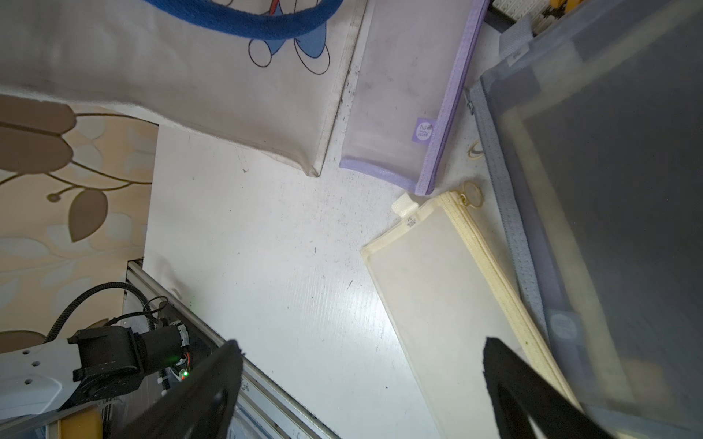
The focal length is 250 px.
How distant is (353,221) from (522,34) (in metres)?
0.198

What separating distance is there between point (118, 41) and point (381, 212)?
0.228m

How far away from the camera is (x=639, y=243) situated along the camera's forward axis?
0.135m

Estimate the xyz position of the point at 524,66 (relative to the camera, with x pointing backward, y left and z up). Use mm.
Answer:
(-158, -107, 89)

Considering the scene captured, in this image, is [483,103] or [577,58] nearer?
[577,58]

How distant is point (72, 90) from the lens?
5.53 inches

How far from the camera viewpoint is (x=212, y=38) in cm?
19.5

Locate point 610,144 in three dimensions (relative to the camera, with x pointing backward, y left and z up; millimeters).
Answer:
(-137, -141, 37)

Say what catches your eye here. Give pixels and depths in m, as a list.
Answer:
- grey-blue pouch [608,190]: 0.141 m
- cream pouch [438,288]: 0.226 m

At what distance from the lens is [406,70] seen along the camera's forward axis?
25.0cm

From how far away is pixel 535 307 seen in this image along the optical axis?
0.571 feet

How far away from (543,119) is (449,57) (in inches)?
4.42

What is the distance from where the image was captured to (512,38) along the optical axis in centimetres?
15.8

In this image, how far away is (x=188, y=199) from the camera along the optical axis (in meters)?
0.489

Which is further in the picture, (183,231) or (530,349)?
(183,231)

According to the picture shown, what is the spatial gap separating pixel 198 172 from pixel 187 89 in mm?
328

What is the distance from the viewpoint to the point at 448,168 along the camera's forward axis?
0.745 ft

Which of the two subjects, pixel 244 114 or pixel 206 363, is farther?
pixel 244 114
